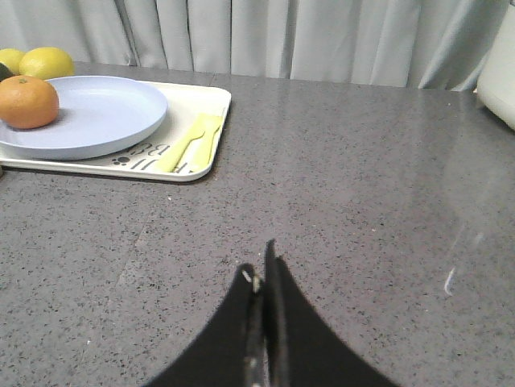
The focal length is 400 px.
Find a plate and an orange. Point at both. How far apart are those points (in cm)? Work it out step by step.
Plate: at (108, 113), depth: about 57.8 cm
Orange: at (29, 100), depth: about 48.6 cm
Offset in the image plane: about 6.1 cm
Depth offset = 57.8 - 48.6 = 9.2 cm
Total distance = sqrt(offset in the image plane^2 + depth offset^2) = sqrt(6.1^2 + 9.2^2) = 11.0 cm
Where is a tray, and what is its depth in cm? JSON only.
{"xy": [188, 100], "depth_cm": 63.1}
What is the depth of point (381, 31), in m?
0.69
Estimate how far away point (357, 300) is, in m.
0.32
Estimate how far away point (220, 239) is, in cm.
37.1
